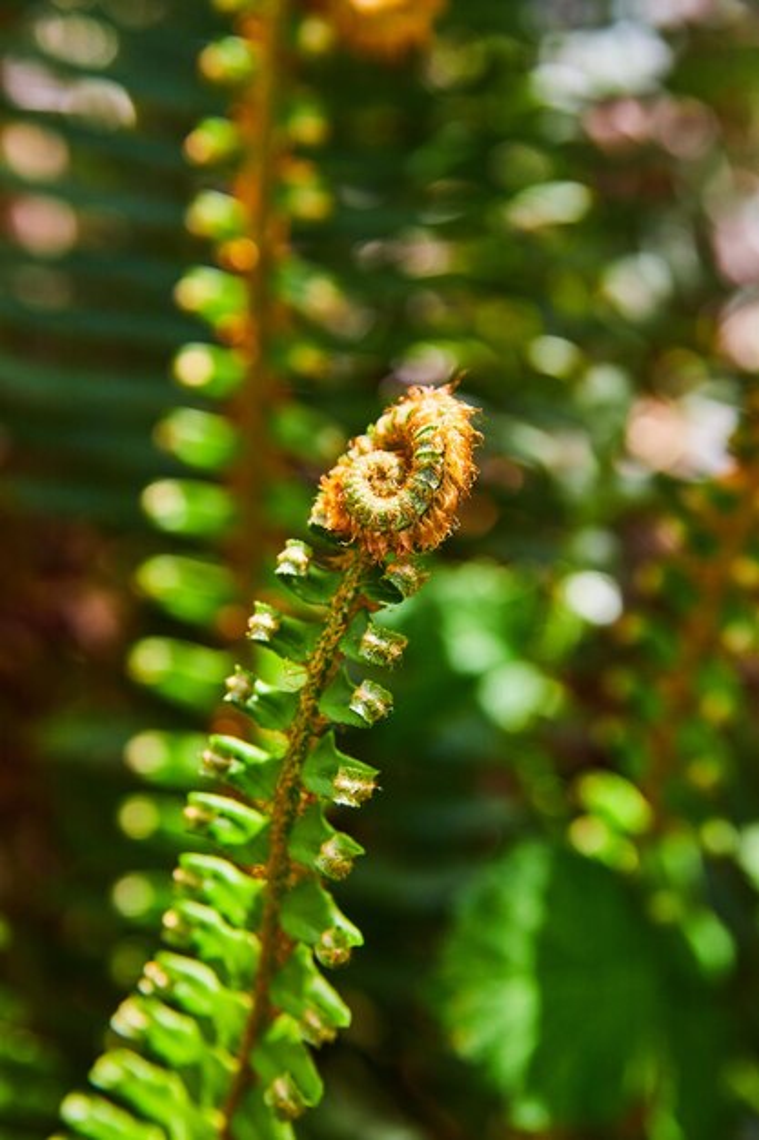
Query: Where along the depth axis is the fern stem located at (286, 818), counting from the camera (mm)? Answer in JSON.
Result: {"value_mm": 299}
